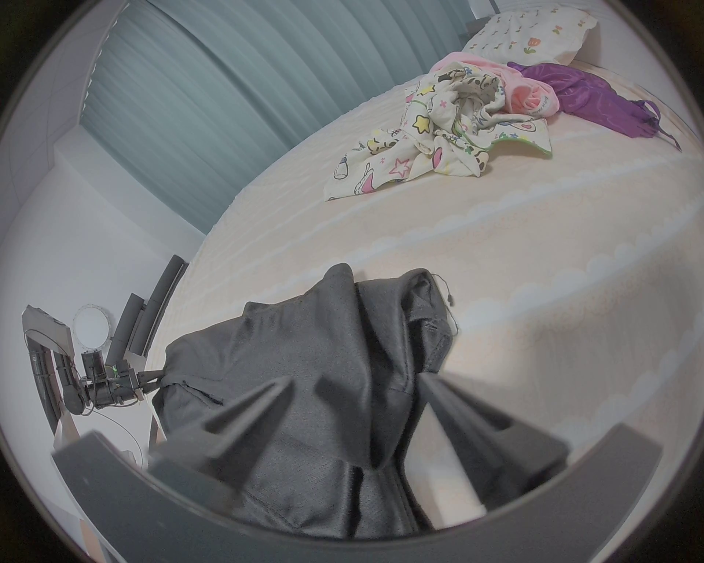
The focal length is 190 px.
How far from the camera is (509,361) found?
0.077 meters

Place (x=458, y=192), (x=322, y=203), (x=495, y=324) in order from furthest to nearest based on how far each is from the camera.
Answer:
1. (x=322, y=203)
2. (x=458, y=192)
3. (x=495, y=324)

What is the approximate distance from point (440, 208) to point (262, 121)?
1.665m

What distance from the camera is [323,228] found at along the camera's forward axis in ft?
0.768

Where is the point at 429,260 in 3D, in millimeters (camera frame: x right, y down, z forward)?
(57, -16, 133)

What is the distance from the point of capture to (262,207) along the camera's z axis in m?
0.496

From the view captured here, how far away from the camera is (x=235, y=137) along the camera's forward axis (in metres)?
1.176

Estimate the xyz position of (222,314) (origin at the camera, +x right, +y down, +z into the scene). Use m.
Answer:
(-0.220, 0.056, 0.284)

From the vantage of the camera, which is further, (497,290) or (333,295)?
(333,295)

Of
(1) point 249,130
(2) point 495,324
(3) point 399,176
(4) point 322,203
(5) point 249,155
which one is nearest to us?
(2) point 495,324

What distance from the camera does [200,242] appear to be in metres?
2.065

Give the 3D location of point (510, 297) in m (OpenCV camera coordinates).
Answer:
(0.093, 0.009, 0.091)

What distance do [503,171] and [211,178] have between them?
2250mm

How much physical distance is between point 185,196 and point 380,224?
2539 mm

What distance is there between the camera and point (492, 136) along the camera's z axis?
13.5 cm

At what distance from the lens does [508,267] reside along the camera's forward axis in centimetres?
9.9

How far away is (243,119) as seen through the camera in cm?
105.7

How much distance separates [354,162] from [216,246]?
65.2 cm

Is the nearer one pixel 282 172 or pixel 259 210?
pixel 259 210

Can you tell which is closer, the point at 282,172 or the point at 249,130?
the point at 282,172

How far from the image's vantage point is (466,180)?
0.151 metres

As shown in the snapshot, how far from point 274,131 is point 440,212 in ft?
5.371

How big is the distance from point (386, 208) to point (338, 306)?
0.114m
